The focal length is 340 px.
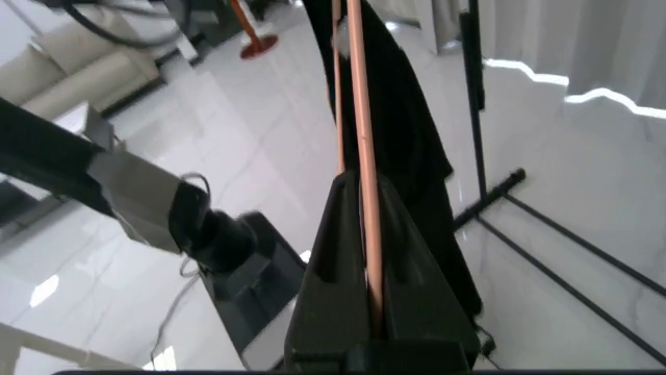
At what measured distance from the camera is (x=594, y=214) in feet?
3.658

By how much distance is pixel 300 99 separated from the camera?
2233 millimetres

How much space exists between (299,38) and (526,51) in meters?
1.825

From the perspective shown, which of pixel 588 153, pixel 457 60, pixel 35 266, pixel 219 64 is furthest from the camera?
pixel 219 64

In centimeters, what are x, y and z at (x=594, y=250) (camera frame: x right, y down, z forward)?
(83.1, 19.0, 103.2)

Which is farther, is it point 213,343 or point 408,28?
point 408,28

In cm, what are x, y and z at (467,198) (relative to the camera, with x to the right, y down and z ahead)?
(55.6, 3.6, 133.9)

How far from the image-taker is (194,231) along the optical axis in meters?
0.448

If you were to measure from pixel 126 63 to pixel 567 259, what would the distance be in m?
3.926

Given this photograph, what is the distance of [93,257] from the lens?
6.689 ft

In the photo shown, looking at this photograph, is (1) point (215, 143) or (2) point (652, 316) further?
(1) point (215, 143)

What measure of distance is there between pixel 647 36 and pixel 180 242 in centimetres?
158.3

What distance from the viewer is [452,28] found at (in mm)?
1915

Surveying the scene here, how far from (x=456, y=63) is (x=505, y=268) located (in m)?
1.242

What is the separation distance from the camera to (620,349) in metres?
0.877

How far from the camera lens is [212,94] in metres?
2.879

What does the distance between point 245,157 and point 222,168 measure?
0.169 m

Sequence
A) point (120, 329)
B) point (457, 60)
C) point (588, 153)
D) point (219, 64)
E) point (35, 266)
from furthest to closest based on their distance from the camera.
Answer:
point (219, 64) > point (35, 266) > point (457, 60) > point (120, 329) > point (588, 153)

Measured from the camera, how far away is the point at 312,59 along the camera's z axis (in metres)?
2.499

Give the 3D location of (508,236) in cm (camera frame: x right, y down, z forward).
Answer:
(63.4, 16.8, 117.8)

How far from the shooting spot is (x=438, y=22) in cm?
189.2

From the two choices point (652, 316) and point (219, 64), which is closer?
point (652, 316)

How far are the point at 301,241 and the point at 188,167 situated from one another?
4.021 feet
